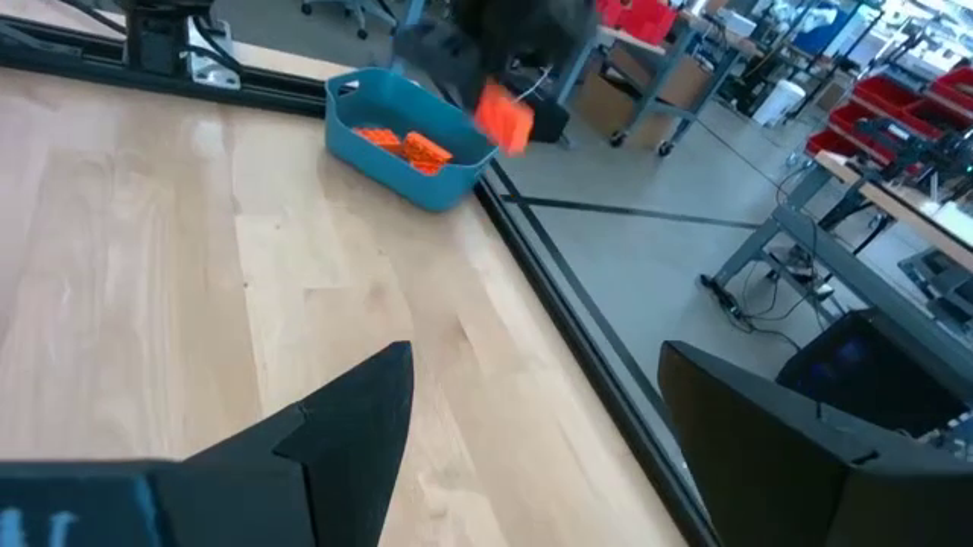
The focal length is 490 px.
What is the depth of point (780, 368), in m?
2.385
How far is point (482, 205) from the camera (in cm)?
65.0
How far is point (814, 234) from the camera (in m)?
2.388
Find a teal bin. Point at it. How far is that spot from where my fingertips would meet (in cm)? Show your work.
Where the fingertips would meet: pixel (536, 360), depth: about 10.9 cm
Teal bin: pixel (376, 99), depth: about 64.9 cm
Forward = object depth - fingertip depth = 64.9 - 10.9 = 54.0 cm
Right of the fingertips: about -15.9 cm
Down from the fingertips: about -25.3 cm
Straight-line distance = sqrt(forward^2 + right^2 + down^2) = sqrt(54.0^2 + (-15.9)^2 + (-25.3)^2) = 61.7 cm
